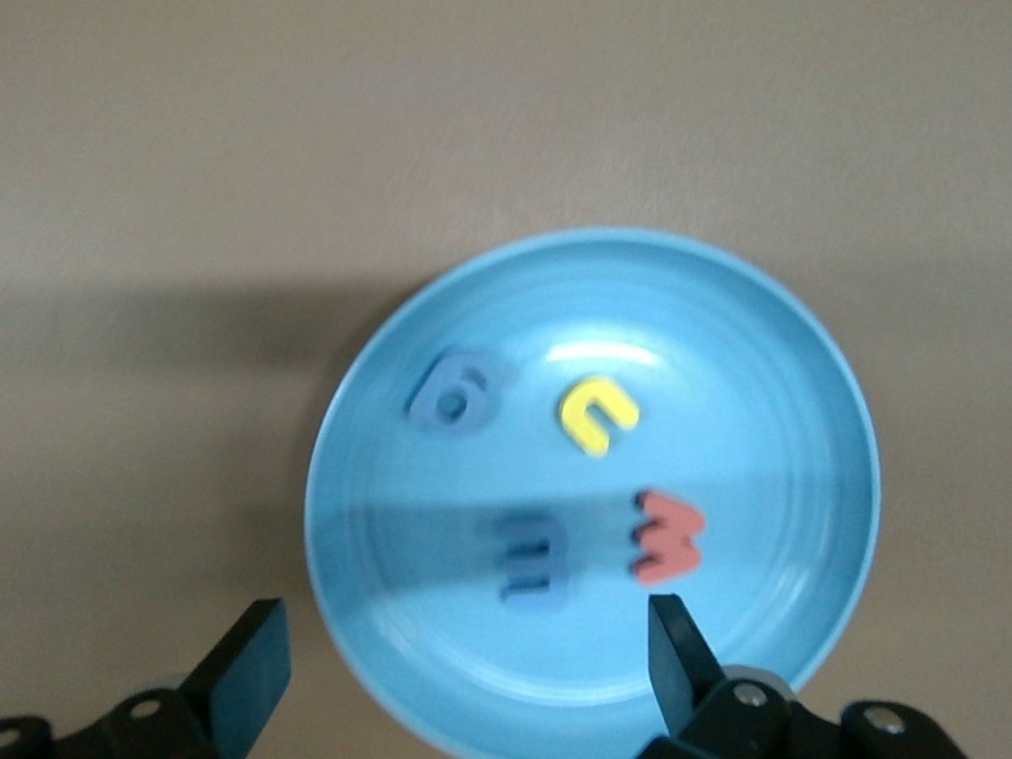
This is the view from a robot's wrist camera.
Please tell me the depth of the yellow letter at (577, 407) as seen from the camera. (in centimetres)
21.3 cm
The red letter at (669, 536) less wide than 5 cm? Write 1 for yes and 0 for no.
1
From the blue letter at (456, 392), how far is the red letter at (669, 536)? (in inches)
3.7 in
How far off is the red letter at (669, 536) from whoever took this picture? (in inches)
8.8 in
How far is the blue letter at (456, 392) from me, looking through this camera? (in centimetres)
21.5 cm
